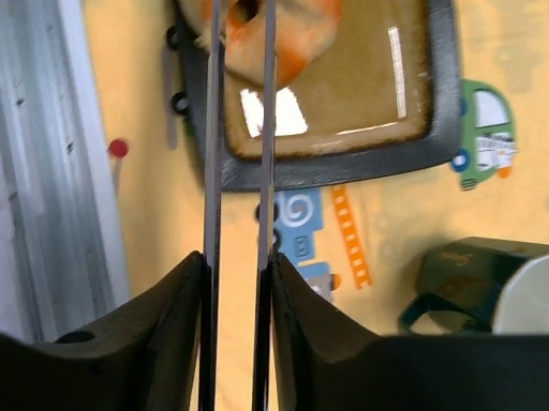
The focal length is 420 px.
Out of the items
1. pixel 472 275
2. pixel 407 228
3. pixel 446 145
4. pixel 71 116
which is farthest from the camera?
pixel 407 228

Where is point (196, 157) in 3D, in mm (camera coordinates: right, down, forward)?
(-57, -35, 304)

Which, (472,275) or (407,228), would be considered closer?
(472,275)

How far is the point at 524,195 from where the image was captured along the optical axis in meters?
0.357

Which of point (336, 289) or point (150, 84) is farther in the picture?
point (336, 289)

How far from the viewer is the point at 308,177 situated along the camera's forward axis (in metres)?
0.303

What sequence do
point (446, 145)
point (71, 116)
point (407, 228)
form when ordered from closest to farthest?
point (71, 116)
point (446, 145)
point (407, 228)

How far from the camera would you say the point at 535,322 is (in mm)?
236

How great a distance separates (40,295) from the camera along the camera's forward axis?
0.939ft

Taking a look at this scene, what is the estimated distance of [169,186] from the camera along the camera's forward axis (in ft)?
0.990

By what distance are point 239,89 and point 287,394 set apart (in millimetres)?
244

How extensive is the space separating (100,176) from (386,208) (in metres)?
0.217

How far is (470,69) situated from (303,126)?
147 millimetres

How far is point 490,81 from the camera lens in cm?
34.5

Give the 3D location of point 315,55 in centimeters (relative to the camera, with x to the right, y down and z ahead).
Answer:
(2.8, -10.3, 29.0)

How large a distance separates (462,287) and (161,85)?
0.245 m

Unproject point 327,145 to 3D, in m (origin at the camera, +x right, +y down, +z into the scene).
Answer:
(0.039, -0.044, 0.311)

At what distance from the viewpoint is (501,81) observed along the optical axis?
34.7cm

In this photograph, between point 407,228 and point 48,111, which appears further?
point 407,228

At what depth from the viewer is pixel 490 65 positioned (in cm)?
34.5

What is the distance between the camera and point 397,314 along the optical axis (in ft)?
1.116

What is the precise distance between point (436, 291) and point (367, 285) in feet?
0.179

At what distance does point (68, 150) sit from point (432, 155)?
26.2 cm
